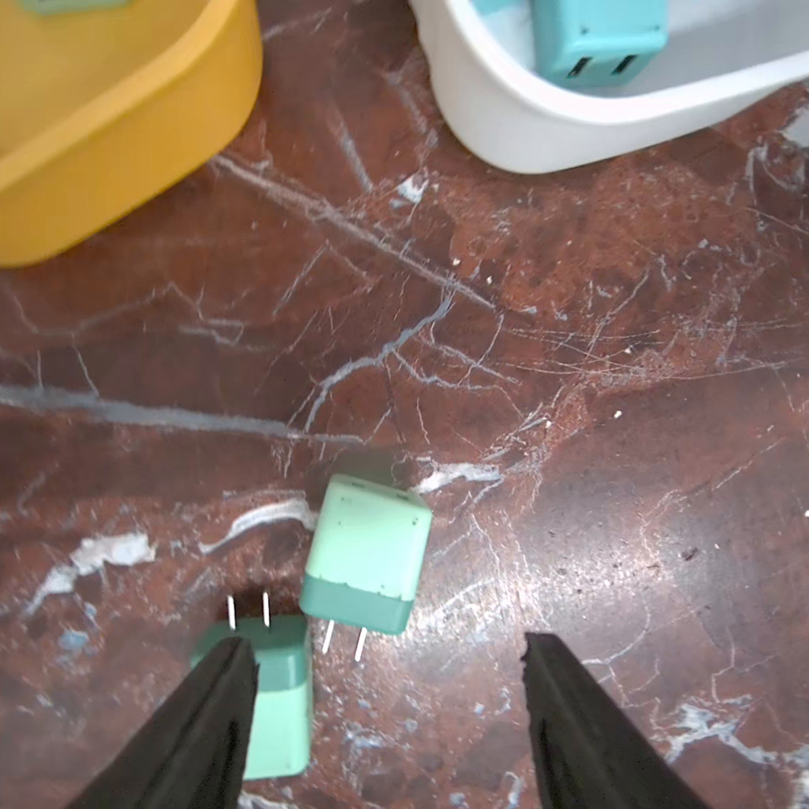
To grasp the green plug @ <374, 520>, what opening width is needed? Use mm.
Close to 40 mm.

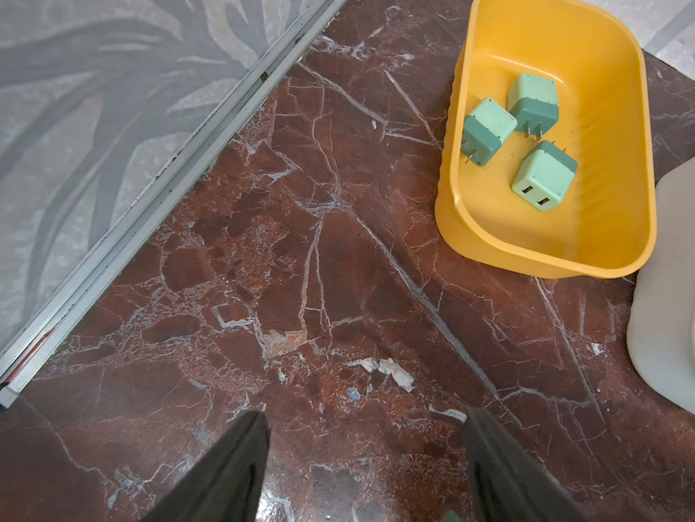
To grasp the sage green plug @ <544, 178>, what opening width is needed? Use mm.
Close to 45 mm.

